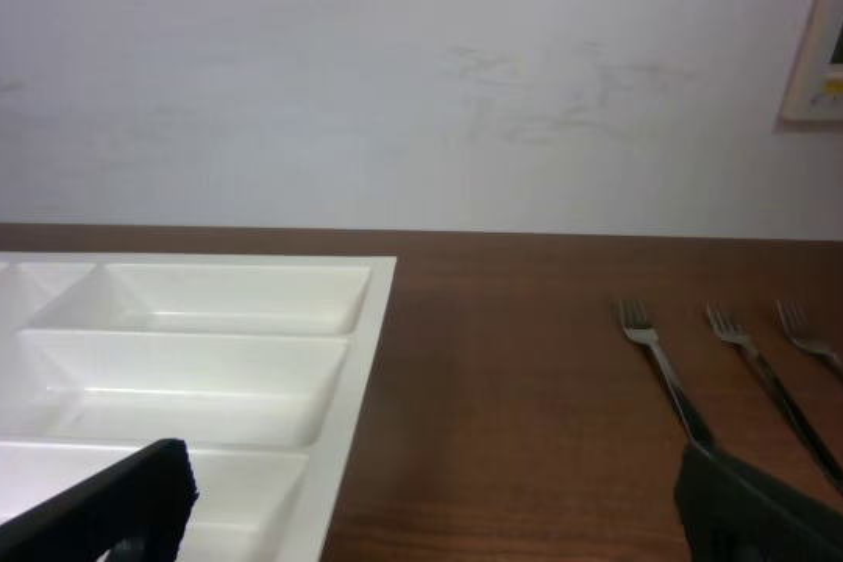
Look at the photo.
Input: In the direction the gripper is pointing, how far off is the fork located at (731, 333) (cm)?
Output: about 30.0 cm
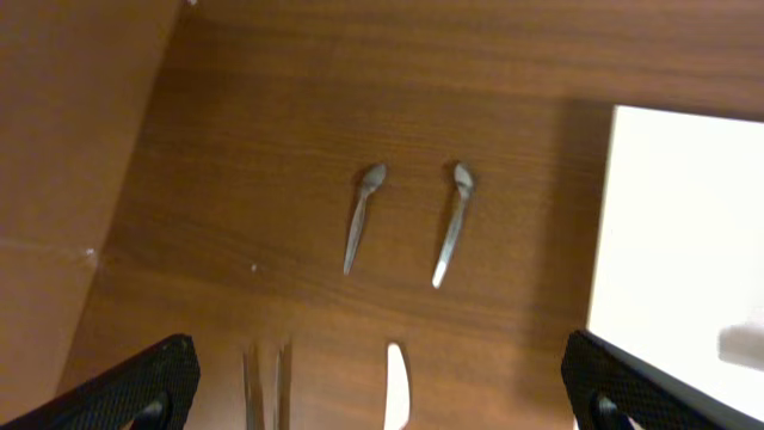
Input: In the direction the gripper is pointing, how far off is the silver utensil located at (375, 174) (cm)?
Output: about 35.8 cm
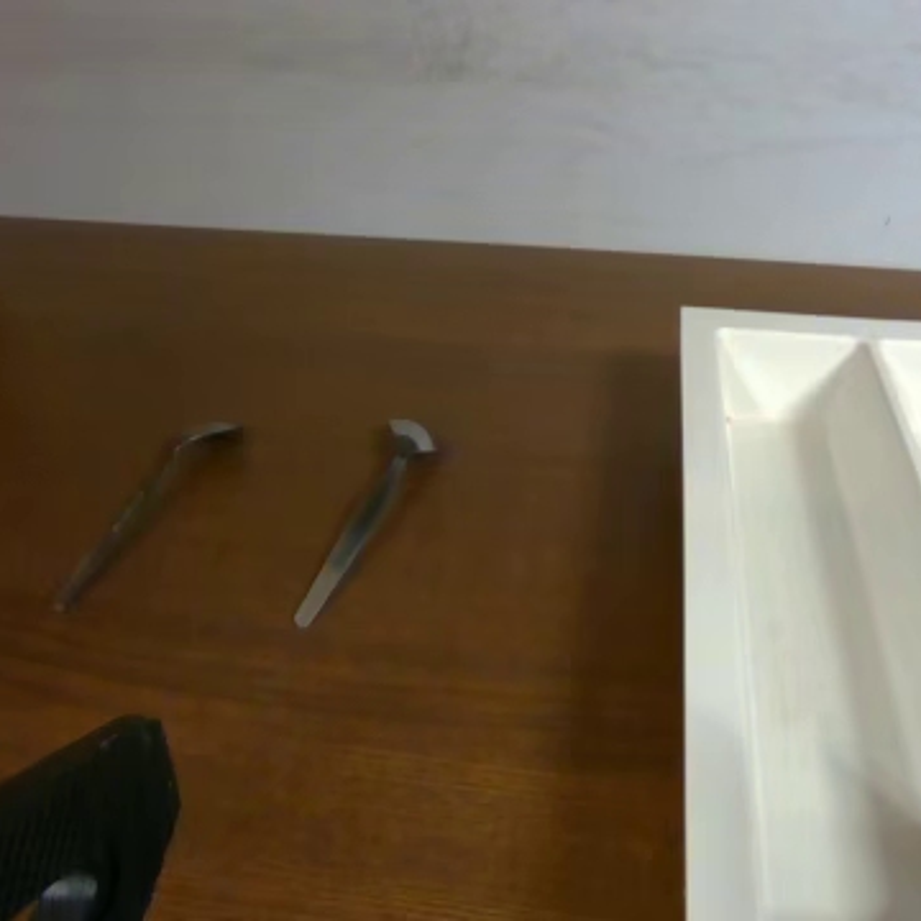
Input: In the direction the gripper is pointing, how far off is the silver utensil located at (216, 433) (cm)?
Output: about 31.1 cm
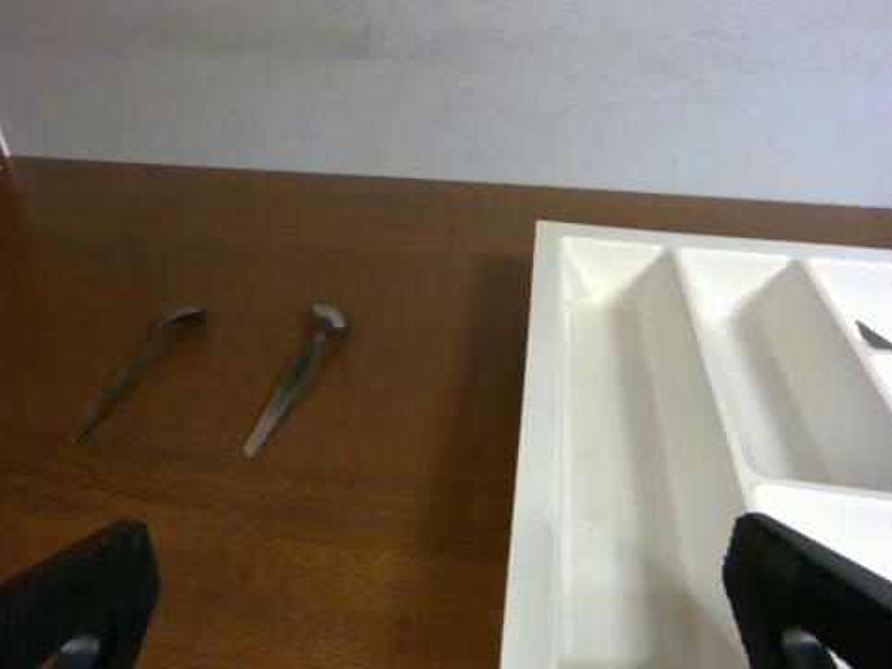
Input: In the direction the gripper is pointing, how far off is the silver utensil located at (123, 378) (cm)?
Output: about 24.4 cm
